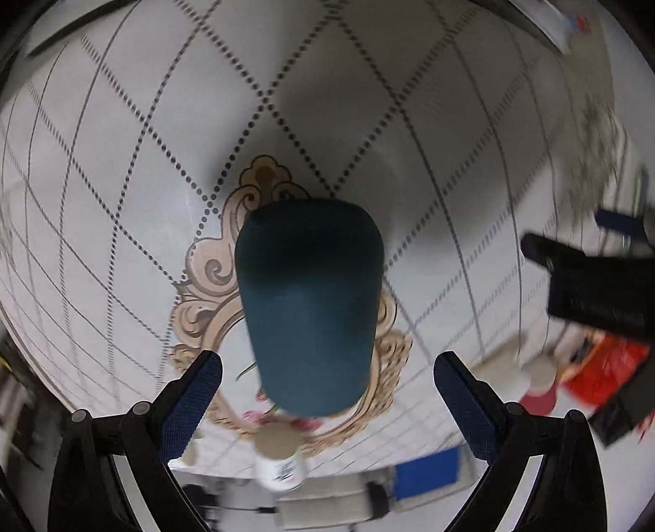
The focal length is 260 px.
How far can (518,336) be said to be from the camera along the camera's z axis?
27.5cm

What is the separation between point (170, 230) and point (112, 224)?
0.056 meters

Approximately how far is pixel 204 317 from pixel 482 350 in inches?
12.43

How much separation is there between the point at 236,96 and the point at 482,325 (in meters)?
0.307

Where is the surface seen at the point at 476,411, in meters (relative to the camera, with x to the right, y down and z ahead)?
(0.052, 0.049, 0.068)

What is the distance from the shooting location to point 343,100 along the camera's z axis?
13.3cm

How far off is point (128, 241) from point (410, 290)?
9.17 inches

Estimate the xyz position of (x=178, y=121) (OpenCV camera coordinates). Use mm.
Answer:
(-92, -92, 124)

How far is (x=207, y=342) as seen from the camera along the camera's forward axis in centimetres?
21.3

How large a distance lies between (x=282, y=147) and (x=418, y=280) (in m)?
0.145

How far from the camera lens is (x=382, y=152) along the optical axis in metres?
0.151

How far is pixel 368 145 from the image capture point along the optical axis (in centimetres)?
14.8

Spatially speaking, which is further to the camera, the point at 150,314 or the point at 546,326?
the point at 546,326

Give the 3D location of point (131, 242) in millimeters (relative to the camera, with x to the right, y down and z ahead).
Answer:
(-150, -20, 157)

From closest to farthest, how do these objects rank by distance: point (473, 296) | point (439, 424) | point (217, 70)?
1. point (217, 70)
2. point (473, 296)
3. point (439, 424)

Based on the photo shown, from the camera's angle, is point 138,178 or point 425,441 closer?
point 138,178

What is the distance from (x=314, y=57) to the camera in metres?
0.116

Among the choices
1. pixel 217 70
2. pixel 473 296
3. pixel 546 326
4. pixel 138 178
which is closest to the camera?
pixel 217 70

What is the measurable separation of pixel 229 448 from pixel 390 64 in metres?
0.534

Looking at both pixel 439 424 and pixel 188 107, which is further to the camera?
pixel 439 424

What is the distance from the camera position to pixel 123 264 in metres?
0.165

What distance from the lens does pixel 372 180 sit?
160mm

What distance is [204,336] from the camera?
0.209m
